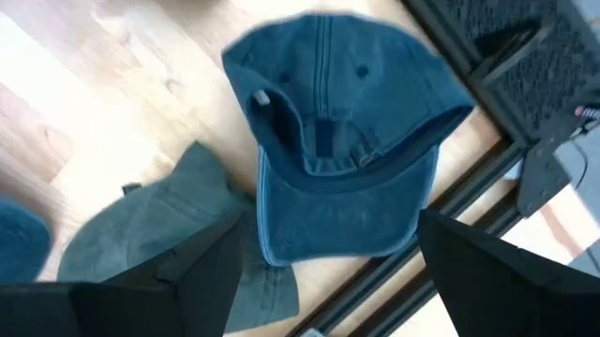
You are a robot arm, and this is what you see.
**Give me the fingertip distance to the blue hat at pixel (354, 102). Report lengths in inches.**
approx. 6.9 in

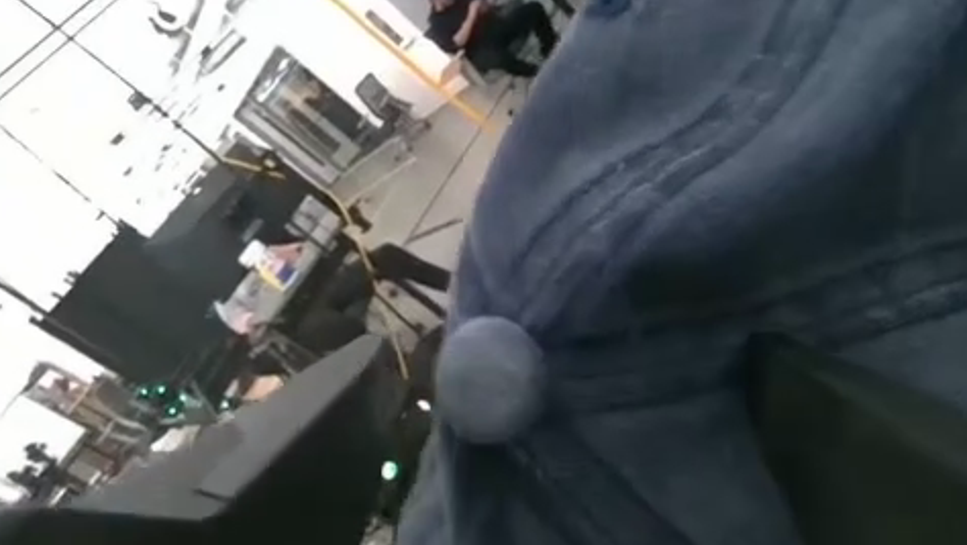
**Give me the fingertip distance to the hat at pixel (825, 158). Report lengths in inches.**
approx. 2.0 in

